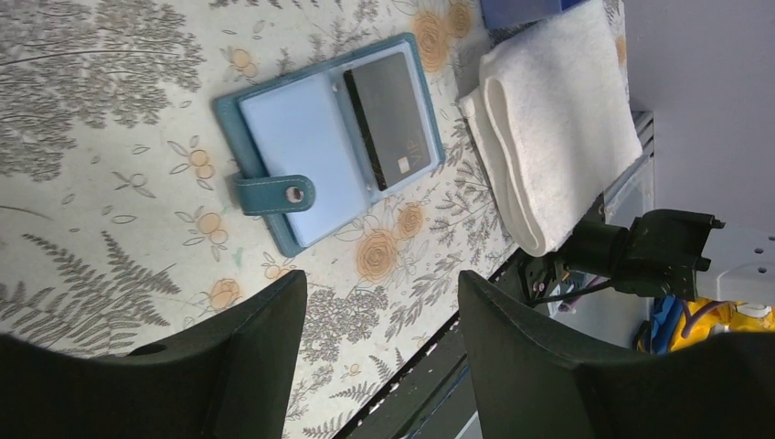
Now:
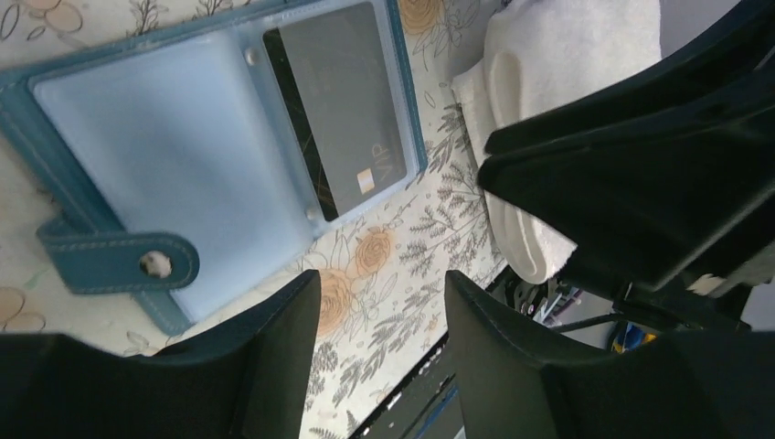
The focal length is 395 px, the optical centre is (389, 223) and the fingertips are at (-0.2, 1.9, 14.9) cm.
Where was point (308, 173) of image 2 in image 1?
[368, 157]
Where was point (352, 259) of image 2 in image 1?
[396, 224]
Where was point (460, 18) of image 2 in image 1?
[461, 60]
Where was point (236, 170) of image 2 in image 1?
[328, 153]
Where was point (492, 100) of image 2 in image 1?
[488, 112]
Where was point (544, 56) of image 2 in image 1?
[521, 80]
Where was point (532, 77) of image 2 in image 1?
[514, 95]
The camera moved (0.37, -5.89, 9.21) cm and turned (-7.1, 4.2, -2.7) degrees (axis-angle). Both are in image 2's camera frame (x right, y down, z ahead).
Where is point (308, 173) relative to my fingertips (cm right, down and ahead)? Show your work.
Match in image 1: (368, 157)
Lens distortion: small
With the camera's turn undone = (368, 157) rotated by (7.1, -4.2, 2.7) degrees = (342, 103)
Shift in y = 103 - 173 = -70 px
Pixels from centre = 103 - 223 = -120 px
Depth = (focal length · move down - pixels from centre · move ahead) / shift = (395 · (-5.89) - (-120) · 9.21) / (-70) = (-2326.55 - (-1105.2)) / (-70) = -1221.35 / (-70) = 17.4 cm
Right of the camera = (x - centre x) · depth / focal length = (308 - 389) · 17.4 / 395 = -3.6 cm
Down from the camera = (y - centre y) · depth / focal length = (173 - 223) · 17.4 / 395 = -2.2 cm
From the fingertips = (right, down, depth) - fingertips = (-3.6, -2.2, 17.4) - (-0.2, 1.9, 14.9) = (-3.4, -4.1, 2.5) cm
Would closing now pinch that exact spot? no
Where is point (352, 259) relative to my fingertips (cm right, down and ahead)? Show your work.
Match in image 1: (396, 224)
Lens distortion: small
With the camera's turn undone = (396, 224) rotated by (7.1, -4.2, 2.7) degrees = (368, 174)
Shift in y = 174 - 259 = -85 px
Pixels from centre = 174 - 223 = -49 px
Depth = (focal length · move down - pixels from centre · move ahead) / shift = (395 · (-5.89) - (-49) · 9.21) / (-85) = (-2326.55 - (-451.29)) / (-85) = -1875.26 / (-85) = 22.1 cm
Right of the camera = (x - centre x) · depth / focal length = (352 - 389) · 22.1 / 395 = -2.1 cm
Down from the camera = (y - centre y) · depth / focal length = (259 - 223) · 22.1 / 395 = 2.0 cm
From the fingertips = (right, down, depth) - fingertips = (-2.1, 2.0, 22.1) - (-0.2, 1.9, 14.9) = (-1.9, 0.1, 7.2) cm
Would closing now pinch that exact spot? no
